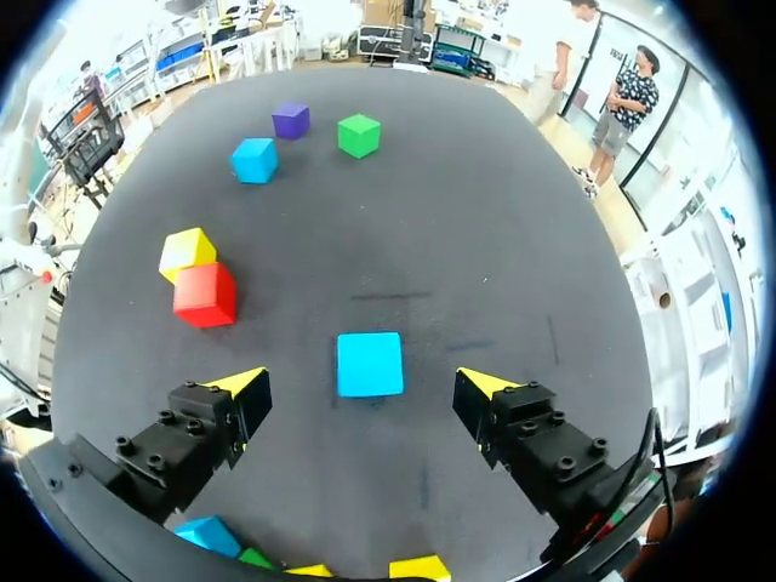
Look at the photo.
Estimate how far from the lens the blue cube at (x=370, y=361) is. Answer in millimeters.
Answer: approximately 116 mm
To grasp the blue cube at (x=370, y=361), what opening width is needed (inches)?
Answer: approximately 1.2 in
